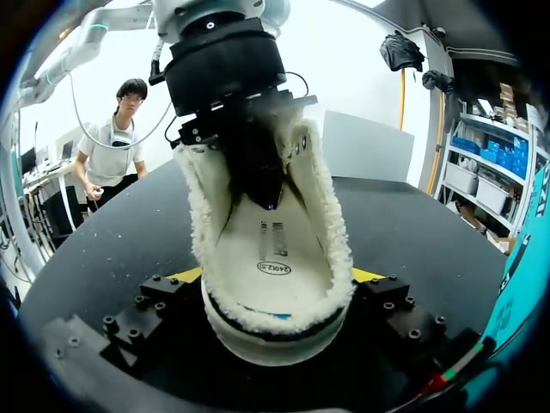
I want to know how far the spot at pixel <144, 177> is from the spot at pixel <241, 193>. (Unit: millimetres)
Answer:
290
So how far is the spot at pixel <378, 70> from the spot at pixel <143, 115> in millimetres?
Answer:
2190
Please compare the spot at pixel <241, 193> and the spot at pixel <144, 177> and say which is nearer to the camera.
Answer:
spot at pixel <241, 193>
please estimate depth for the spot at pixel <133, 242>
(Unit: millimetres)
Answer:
131
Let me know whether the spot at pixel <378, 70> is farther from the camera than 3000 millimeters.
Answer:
no
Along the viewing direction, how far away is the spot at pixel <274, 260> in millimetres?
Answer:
107
